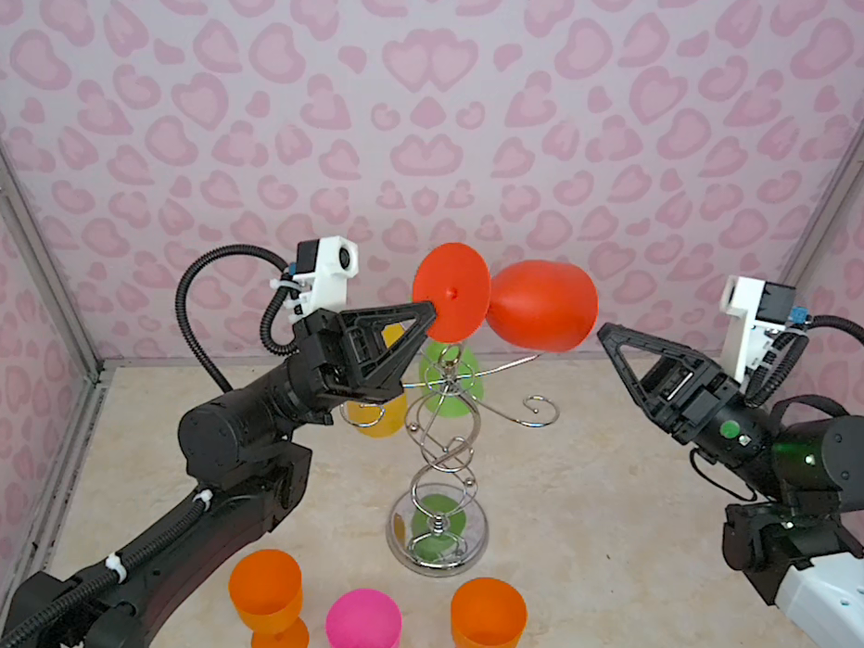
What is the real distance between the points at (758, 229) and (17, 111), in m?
1.082
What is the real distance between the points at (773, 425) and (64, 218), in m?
0.981
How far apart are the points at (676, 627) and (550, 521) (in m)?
0.216
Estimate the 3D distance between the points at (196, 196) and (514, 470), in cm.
63.3
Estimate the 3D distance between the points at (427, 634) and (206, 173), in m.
0.711
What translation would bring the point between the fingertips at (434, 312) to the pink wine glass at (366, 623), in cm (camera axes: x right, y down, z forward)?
-6.0, 31.1, 23.2
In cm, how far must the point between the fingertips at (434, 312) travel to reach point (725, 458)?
27.7
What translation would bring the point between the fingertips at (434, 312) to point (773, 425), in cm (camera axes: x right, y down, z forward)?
28.3, 8.8, 3.2
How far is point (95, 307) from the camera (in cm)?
118.0
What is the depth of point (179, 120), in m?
0.937
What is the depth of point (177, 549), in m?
0.522
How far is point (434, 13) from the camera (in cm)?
84.3
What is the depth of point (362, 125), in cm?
94.6
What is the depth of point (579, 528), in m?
1.014
